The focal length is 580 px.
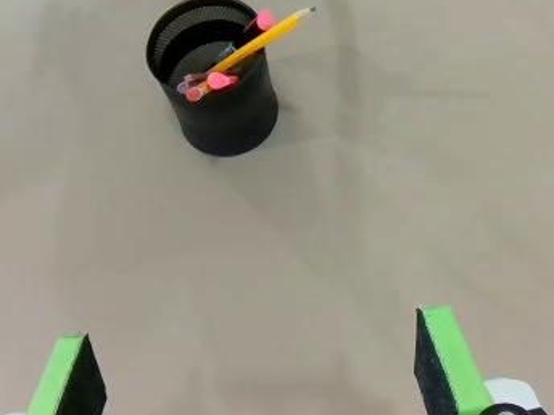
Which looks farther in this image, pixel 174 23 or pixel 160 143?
pixel 160 143

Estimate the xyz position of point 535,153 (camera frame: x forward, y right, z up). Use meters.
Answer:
(0.439, 0.209, 0.041)

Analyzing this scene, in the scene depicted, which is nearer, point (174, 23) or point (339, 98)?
point (174, 23)

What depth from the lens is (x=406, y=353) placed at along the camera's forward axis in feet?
1.312

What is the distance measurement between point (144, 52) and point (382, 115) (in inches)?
8.57

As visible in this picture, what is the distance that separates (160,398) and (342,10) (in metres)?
0.357

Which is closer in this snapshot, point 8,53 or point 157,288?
point 157,288

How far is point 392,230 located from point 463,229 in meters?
0.054

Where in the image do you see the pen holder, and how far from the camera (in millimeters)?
(214,74), 352 millimeters

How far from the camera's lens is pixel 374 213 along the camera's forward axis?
0.436 metres

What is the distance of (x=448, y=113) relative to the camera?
45.6cm

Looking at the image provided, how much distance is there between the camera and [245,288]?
16.76 inches

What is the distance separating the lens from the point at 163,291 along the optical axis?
430 mm

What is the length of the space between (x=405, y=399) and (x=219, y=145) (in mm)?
233

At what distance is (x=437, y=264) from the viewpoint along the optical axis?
1.374 feet

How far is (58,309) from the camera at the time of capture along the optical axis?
43.1 cm

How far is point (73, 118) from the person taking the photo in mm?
486

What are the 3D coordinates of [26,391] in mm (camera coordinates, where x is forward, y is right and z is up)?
(412, -193, -146)
